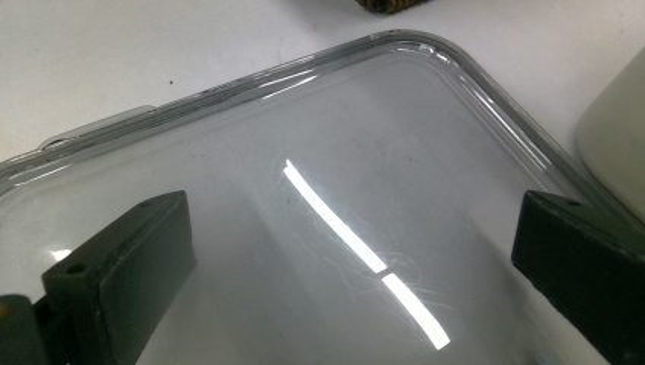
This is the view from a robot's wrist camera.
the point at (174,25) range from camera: 158 millimeters.
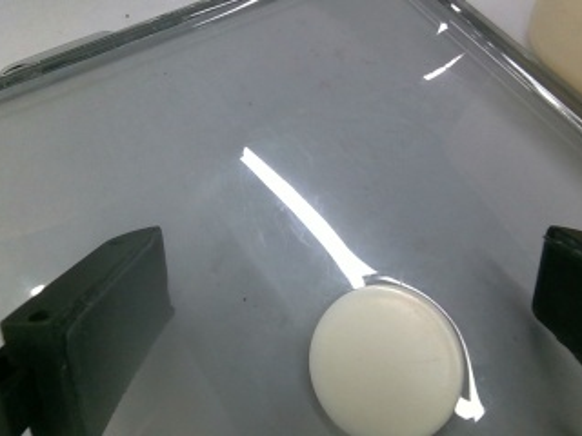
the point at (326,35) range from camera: 152 millimeters.
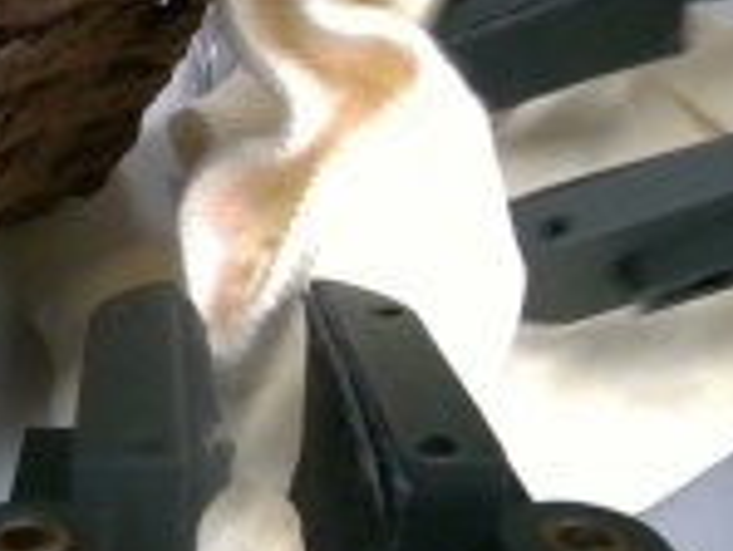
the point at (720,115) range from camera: 198 millimeters.
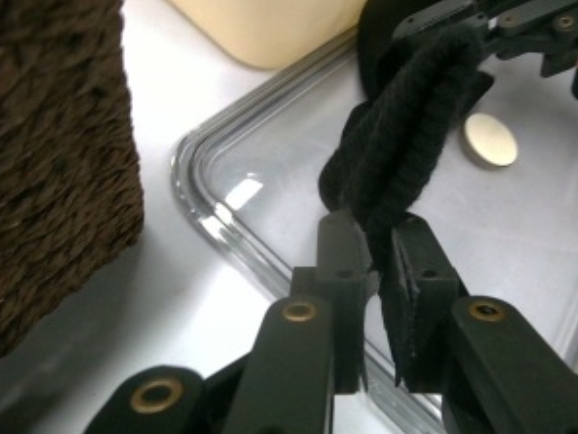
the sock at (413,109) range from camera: 86 millimeters.
